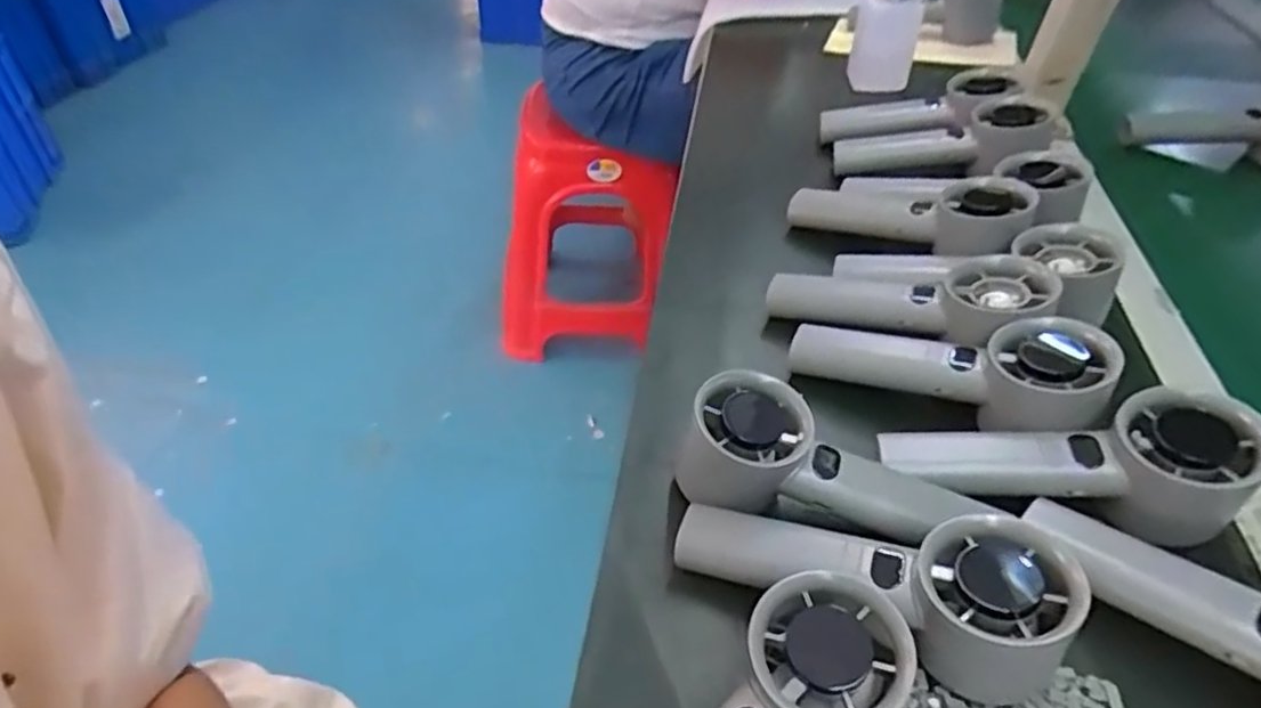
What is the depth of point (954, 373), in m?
0.365
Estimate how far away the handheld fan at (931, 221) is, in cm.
49.5
